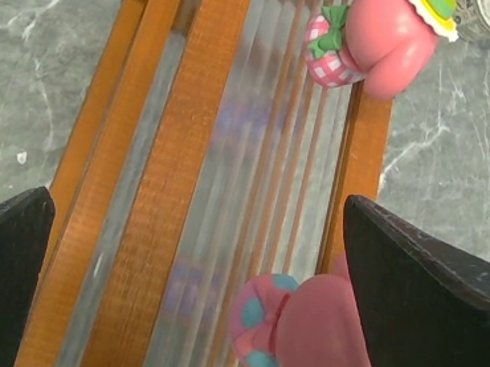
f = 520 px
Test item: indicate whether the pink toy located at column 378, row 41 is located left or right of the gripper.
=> Right
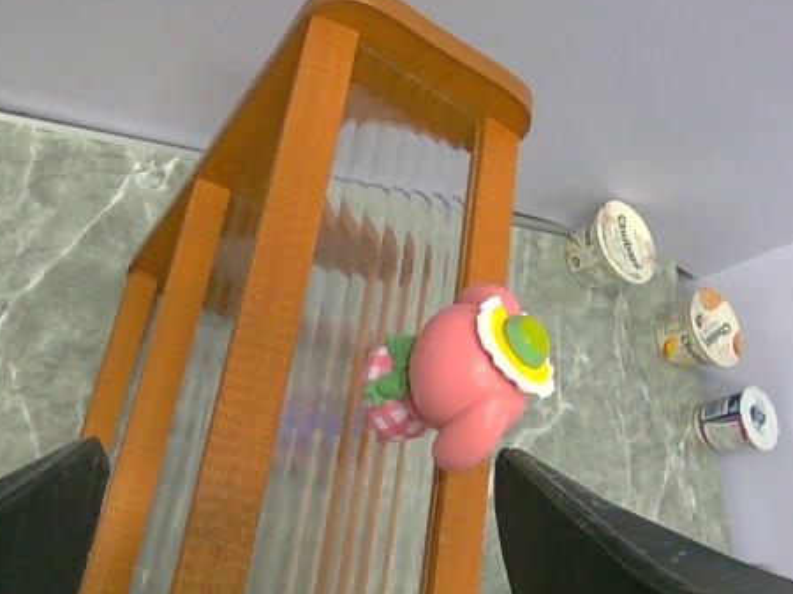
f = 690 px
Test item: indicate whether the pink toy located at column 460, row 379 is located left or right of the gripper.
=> Right
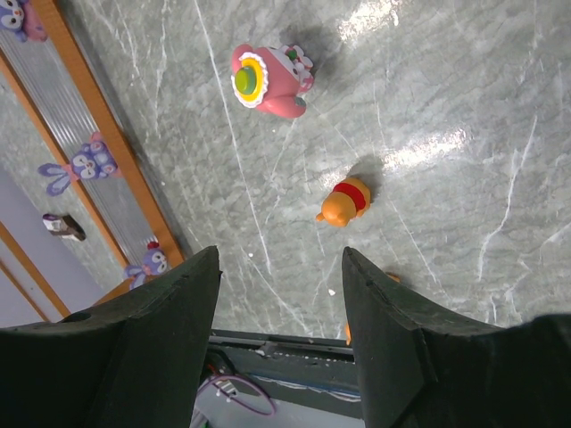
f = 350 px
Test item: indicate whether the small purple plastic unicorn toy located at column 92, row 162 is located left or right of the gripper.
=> Left
